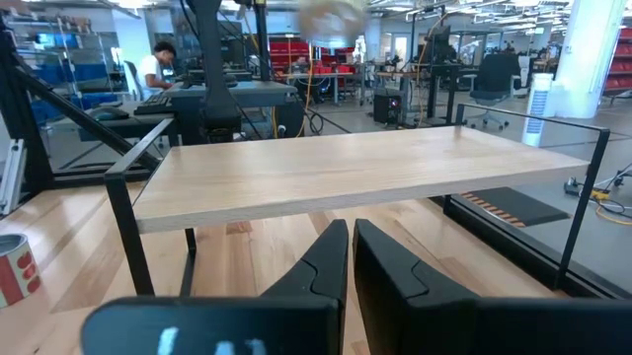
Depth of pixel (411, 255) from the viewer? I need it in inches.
3.0
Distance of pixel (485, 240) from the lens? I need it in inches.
17.9
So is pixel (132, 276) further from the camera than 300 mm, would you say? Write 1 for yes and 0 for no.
0
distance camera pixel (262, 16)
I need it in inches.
61.1
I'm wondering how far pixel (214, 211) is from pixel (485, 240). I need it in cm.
39.1
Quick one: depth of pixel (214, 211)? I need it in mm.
235
